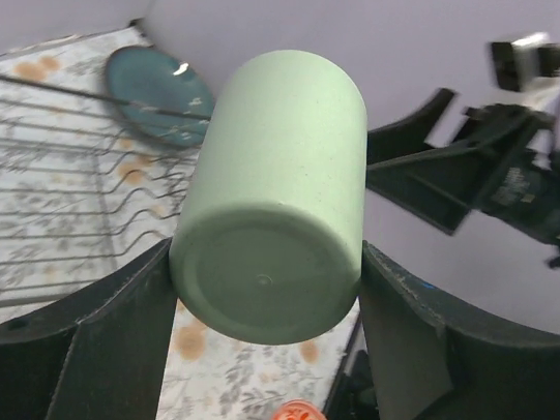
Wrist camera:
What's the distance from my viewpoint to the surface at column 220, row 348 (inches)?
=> 22.6 inches
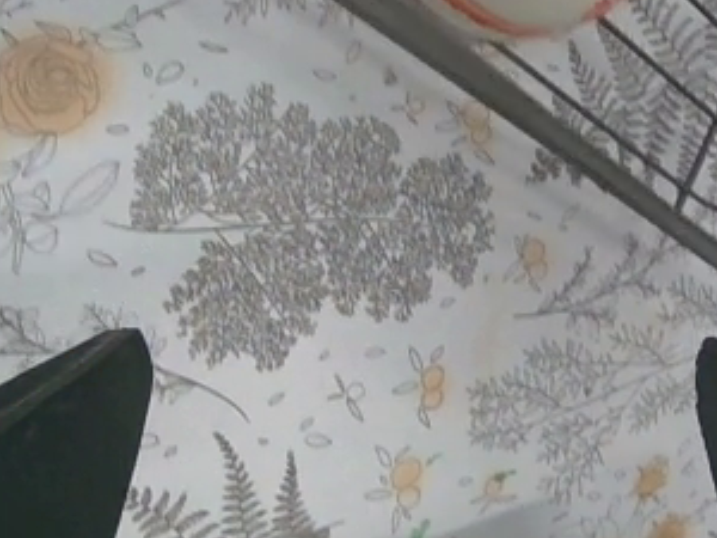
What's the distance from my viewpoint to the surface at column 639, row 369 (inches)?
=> 15.5 inches
